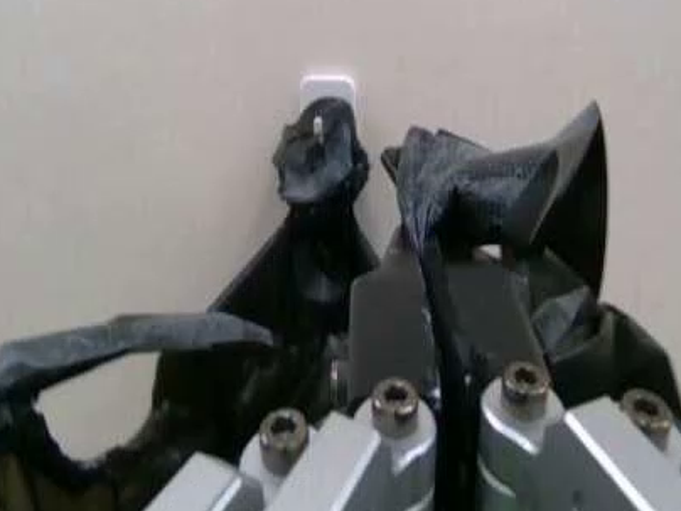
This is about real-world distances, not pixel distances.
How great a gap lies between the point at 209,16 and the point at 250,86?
0.06 metres

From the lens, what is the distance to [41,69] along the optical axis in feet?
1.80

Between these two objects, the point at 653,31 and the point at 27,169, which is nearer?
the point at 653,31

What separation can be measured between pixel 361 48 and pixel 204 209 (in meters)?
0.19

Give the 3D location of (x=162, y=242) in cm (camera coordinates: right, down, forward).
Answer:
(-17.5, -1.0, 54.9)

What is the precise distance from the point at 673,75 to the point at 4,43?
620 millimetres

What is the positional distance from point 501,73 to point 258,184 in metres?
0.23

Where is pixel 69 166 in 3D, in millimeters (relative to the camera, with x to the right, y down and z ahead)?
(-271, -67, 558)

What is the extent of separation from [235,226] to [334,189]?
124mm

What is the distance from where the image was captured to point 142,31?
1.714 feet

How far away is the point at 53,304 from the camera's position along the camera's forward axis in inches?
23.03

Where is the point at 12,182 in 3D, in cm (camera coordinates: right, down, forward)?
(-33.8, -5.6, 57.5)

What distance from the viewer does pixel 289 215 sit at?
0.49 meters

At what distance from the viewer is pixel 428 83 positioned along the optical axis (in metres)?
0.48

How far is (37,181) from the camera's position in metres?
0.57

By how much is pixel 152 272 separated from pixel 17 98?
7.45 inches

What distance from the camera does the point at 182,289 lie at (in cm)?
55.1

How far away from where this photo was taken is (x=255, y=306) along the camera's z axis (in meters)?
0.49

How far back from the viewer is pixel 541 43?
45.1 centimetres
